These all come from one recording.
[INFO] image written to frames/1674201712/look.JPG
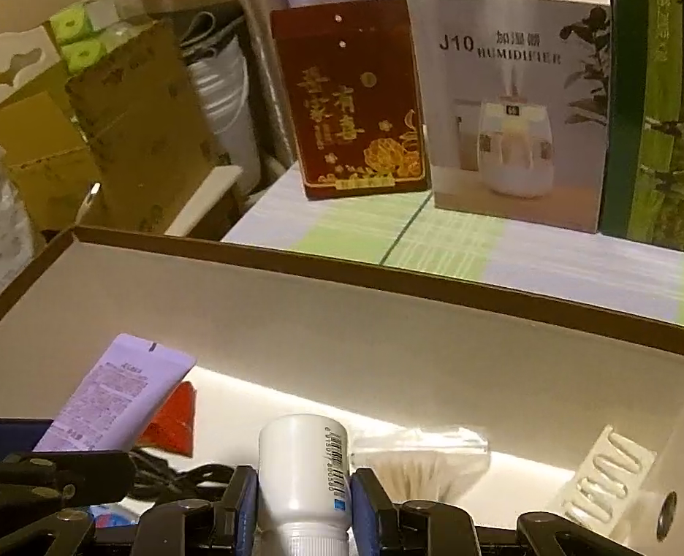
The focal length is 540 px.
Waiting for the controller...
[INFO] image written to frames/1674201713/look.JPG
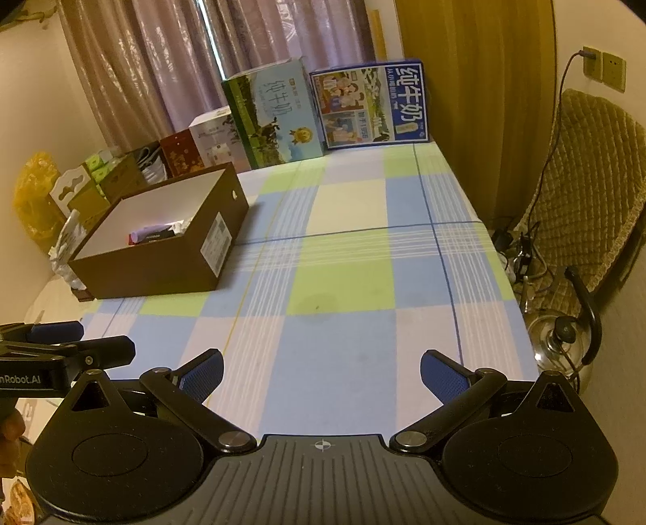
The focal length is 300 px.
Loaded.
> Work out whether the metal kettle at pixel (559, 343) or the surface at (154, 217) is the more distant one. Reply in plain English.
Farther: the surface at (154, 217)
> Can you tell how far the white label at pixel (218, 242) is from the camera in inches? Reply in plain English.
Its depth is about 19.5in.
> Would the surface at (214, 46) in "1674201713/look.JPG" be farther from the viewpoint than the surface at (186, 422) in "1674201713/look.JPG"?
yes
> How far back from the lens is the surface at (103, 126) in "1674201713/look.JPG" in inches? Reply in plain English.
Roughly 57.7in from the viewpoint.
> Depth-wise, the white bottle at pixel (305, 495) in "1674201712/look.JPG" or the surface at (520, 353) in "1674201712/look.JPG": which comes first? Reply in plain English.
It's the white bottle at pixel (305, 495) in "1674201712/look.JPG".
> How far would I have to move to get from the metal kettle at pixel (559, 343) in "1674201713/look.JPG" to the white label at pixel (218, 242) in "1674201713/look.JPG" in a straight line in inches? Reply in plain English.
Roughly 24.5in.
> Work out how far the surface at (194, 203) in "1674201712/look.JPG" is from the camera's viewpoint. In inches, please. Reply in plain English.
Depth: 47.3in.
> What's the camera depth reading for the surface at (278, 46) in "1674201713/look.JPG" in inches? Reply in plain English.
Looks like 47.3in.
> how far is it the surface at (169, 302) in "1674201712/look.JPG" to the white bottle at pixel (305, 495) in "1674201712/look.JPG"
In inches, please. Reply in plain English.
roughly 8.1in
